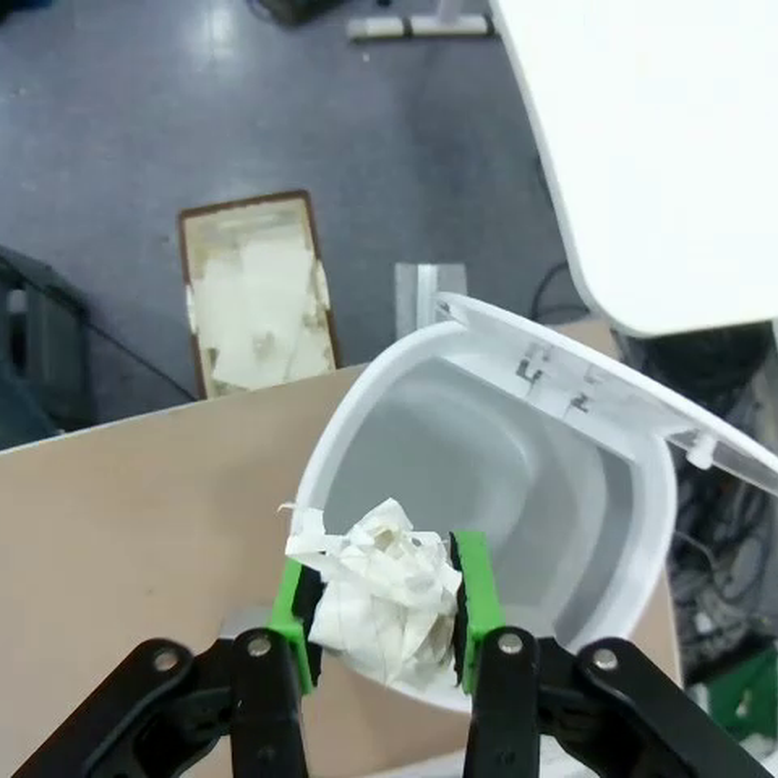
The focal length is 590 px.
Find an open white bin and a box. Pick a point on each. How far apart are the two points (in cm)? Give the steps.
Open white bin: at (532, 470), depth ~ 26.6 cm
Box: at (258, 292), depth ~ 104.3 cm
Offset in the image plane ~ 40.1 cm
Depth offset = 104.3 - 26.6 = 77.7 cm
Total distance = sqrt(offset in the image plane**2 + depth offset**2) = sqrt(40.1**2 + 77.7**2) = 87.4 cm
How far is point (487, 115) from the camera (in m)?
1.356
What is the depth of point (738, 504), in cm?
126.3
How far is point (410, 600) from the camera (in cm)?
11.8
